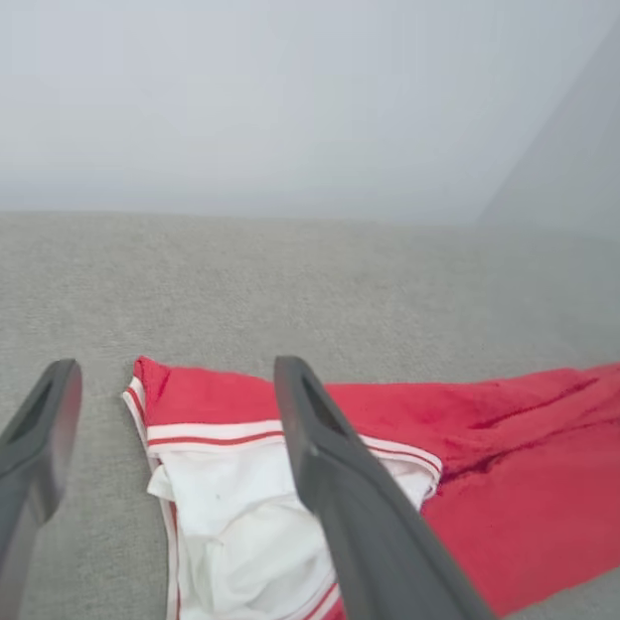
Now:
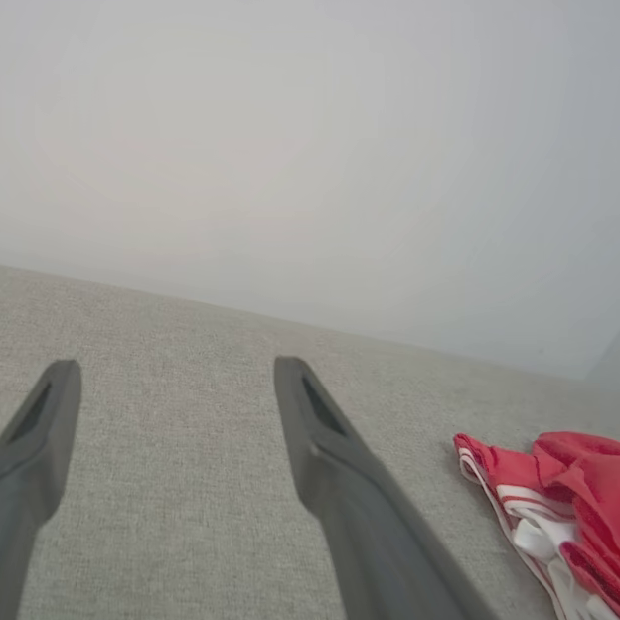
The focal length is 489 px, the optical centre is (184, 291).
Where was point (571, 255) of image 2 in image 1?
[470, 91]
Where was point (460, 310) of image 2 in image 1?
[364, 161]
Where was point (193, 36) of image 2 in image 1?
out of view
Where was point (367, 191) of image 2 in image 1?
[262, 50]
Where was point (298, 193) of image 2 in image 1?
[188, 62]
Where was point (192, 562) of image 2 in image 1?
[117, 536]
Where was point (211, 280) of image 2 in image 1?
[109, 172]
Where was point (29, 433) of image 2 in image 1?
on the gripper
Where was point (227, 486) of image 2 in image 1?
[141, 448]
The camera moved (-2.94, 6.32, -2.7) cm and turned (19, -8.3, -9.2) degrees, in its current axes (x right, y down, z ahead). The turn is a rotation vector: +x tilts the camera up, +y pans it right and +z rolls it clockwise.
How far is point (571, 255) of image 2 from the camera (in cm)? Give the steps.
In image 1: (470, 91)
Lens distortion: too large to triangulate
Depth ≈ 63.7 cm
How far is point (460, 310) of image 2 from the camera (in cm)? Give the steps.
In image 1: (364, 161)
Lens distortion: small
Without the rotation = (364, 161) rotated by (-19, 8.3, 9.2) degrees = (451, 360)
Parallax in y = 360 - 310 = 50 px
Pixels from centre = 360 - 291 = 69 px
Depth = (focal length × move down - pixels from centre × move ahead) / parallax = (489 × 6.32 - 69 × (-2.7)) / 50 = (3090.48 - (-186.3)) / 50 = 3276.78 / 50 = 65.5 cm
